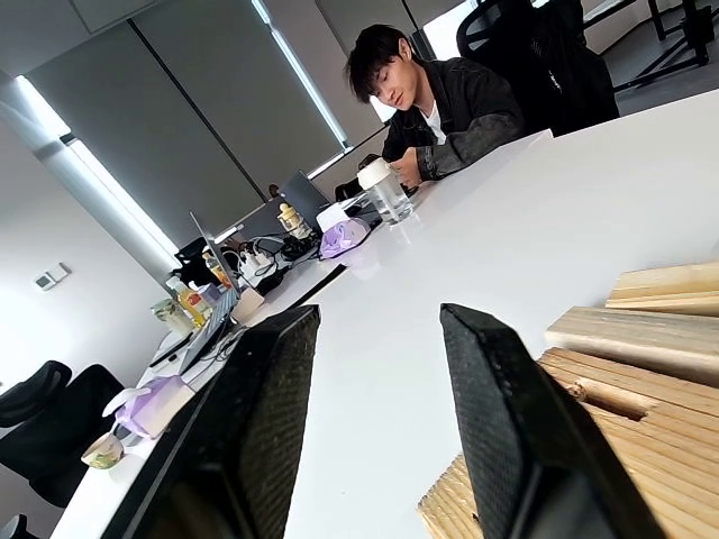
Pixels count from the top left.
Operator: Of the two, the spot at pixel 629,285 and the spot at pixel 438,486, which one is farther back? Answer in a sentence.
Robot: Out of the spot at pixel 629,285 and the spot at pixel 438,486, the one further from the camera is the spot at pixel 629,285.
